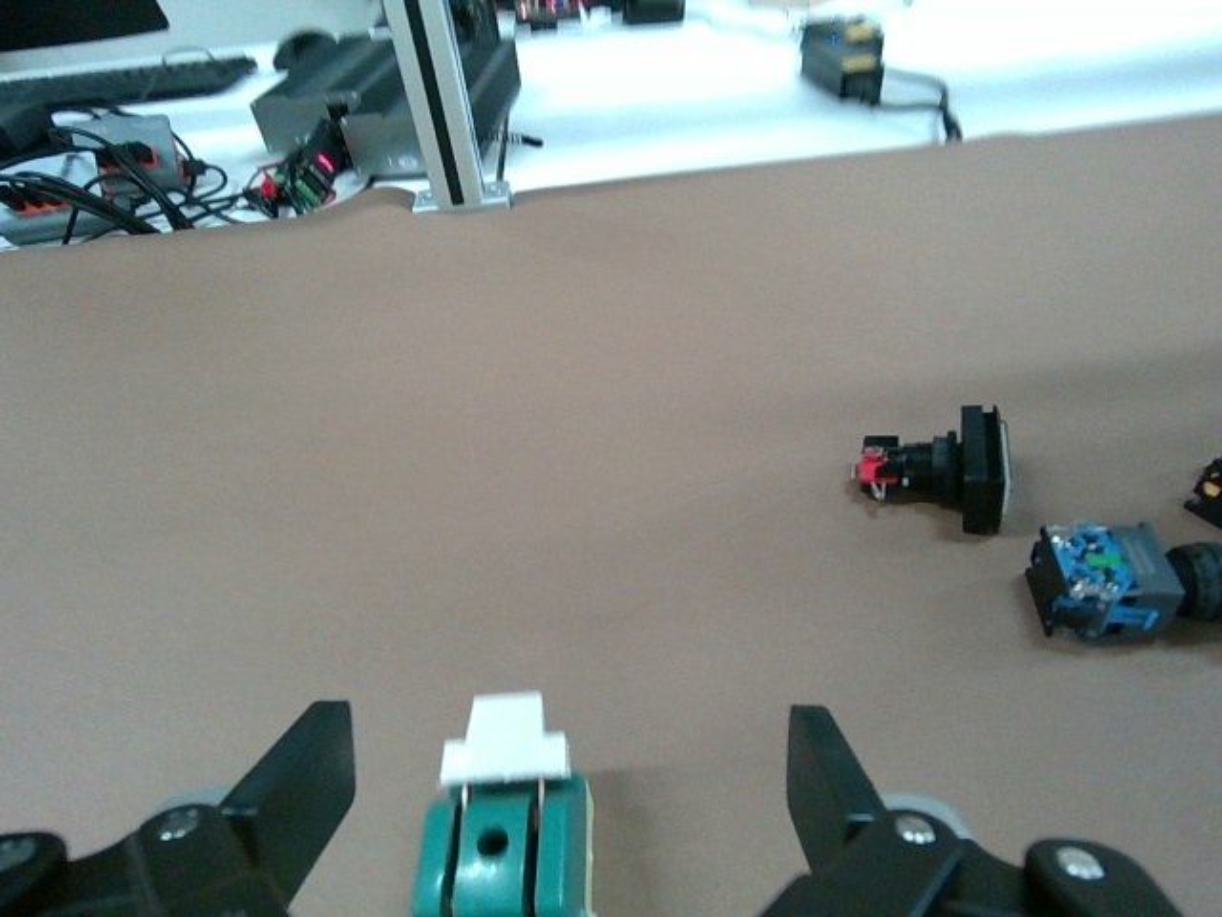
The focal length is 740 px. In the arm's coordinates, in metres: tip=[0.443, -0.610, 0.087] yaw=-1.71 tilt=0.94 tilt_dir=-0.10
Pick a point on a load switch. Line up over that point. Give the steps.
Load switch: pixel (499, 849)
Spot straight below the gripper: (608, 901)
Offset right in the picture ~ -0.026 m
Offset up in the picture ~ 0.000 m
Picture right, in the arm's axes = (cos(yaw), sin(yaw)) = (cos(-1.71), sin(-1.71)) = (-0.139, -0.990)
Picture up, in the arm's axes = (-sin(yaw), cos(yaw)) = (0.990, -0.139)
Move = offset right * picture right + offset up * picture up = -0.026 * (-0.139, -0.990) + 0.000 * (0.990, -0.139) = (0.004, 0.026) m
Target = tip + move = (0.443, -0.610) + (0.004, 0.026) = (0.447, -0.584) m
Length of the move = sqrt(0.004**2 + 0.026**2) = 0.026 m
Lined up to begin with (within 0.02 m)? 0.026 >= 0.02, so no
